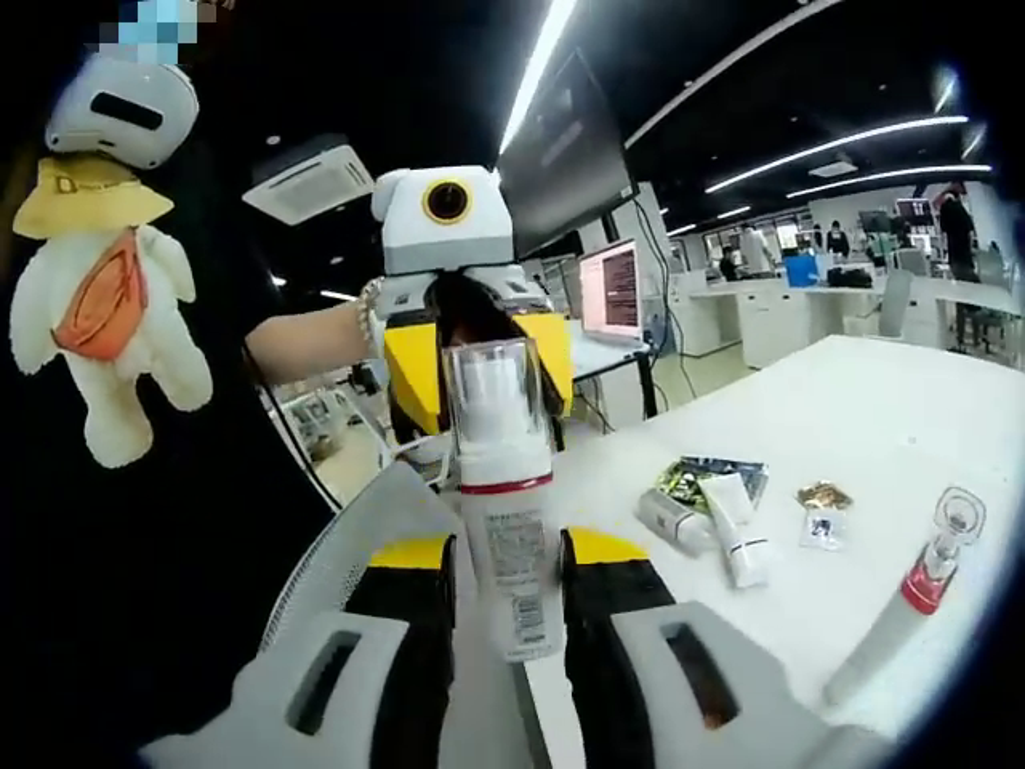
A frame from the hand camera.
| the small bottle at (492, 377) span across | 2.7 cm |
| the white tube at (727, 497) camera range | 32.0 cm |
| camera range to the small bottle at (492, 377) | 10.0 cm |
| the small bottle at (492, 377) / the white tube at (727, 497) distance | 36.7 cm |
